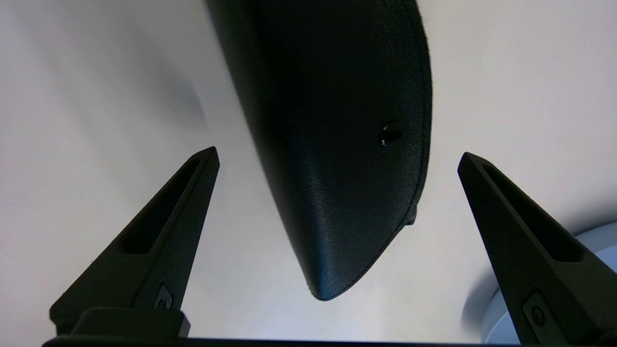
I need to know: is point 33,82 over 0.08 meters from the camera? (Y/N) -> Y
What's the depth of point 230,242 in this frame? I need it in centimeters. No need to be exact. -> around 19 centimeters
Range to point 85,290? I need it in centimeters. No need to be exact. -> around 7 centimeters
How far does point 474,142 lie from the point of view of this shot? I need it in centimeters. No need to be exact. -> around 18 centimeters
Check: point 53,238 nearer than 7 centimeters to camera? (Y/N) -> N
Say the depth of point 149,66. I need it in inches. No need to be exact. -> around 5 inches
